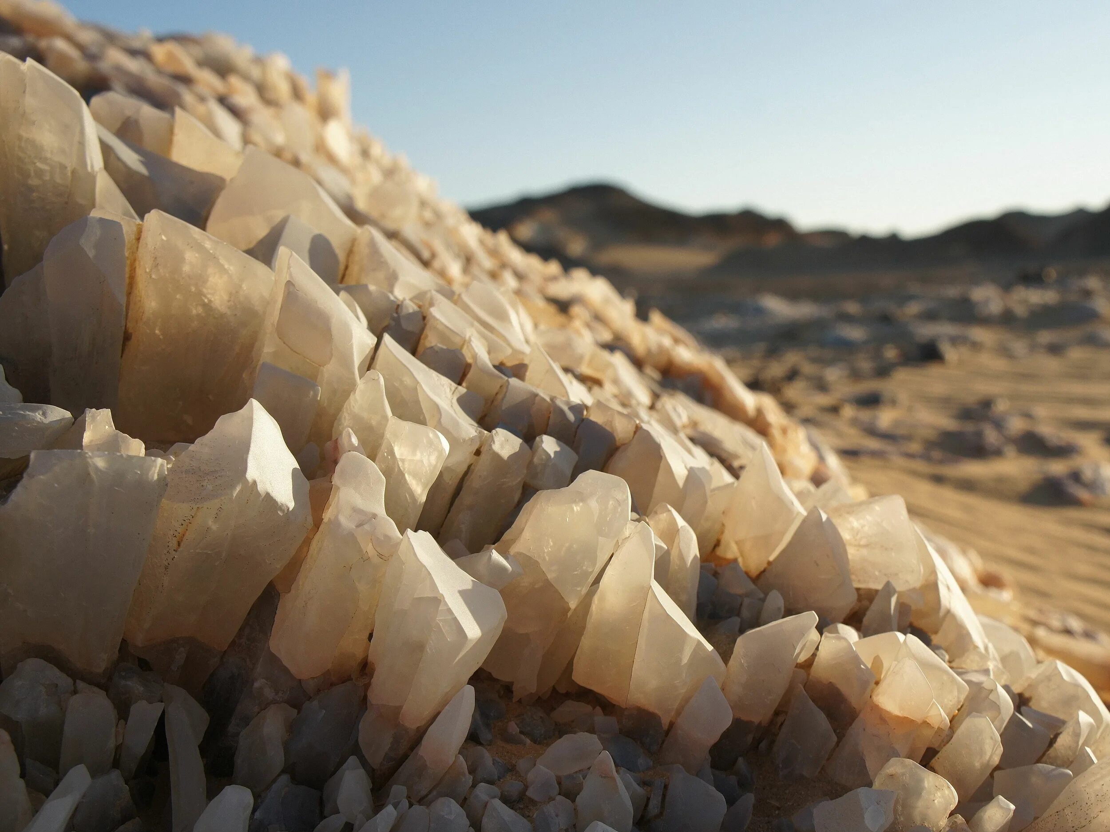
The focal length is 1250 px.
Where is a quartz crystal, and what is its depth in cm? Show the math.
Pixel: (219, 531)
Edge pixels: (163, 640), (275, 422)
Size in the image = √((275 − 163)² + (640 − 422)²) = 245 px
Physical size ≈ 10.0 cm
Distance = focal length × physical size / size in the image = 1250 × 10.0 / 245 = 51.0 cm
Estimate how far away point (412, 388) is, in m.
0.562
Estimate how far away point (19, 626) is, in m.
0.500
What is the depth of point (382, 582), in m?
0.516
